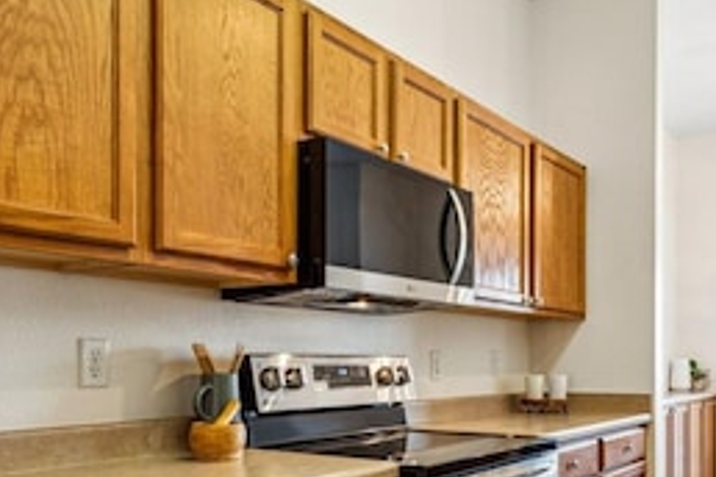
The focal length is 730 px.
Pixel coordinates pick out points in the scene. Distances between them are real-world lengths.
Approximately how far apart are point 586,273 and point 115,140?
96.0 inches

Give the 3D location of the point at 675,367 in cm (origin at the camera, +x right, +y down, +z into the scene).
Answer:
(240, 97, 515)

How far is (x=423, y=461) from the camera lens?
165 centimetres

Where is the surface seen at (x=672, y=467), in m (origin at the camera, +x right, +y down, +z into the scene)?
(2.04, 1.48, 4.33)

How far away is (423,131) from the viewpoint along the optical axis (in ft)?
8.48

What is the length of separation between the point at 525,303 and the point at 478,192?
0.51m

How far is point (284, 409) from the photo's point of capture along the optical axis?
2110mm

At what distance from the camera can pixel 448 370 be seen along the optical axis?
9.93 ft

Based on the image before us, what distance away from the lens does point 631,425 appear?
294 cm

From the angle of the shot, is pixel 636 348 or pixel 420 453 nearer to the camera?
pixel 420 453

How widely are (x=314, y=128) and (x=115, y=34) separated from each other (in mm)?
596

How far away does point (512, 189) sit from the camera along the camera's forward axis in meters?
3.00

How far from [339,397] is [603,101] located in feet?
6.93

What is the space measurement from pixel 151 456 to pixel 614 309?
2285mm

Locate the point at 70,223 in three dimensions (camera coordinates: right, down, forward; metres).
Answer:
(-0.56, -0.01, 1.53)

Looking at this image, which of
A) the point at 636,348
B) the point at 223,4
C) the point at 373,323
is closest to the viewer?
the point at 223,4

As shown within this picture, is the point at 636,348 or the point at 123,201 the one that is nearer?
the point at 123,201

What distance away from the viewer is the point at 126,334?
192 cm

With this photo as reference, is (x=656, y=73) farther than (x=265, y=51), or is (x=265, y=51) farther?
(x=656, y=73)

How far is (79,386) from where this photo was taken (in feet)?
5.89

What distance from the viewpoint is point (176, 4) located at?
71.0 inches

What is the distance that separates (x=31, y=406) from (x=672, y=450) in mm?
3955

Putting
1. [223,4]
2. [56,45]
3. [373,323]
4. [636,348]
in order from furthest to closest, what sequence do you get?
1. [636,348]
2. [373,323]
3. [223,4]
4. [56,45]
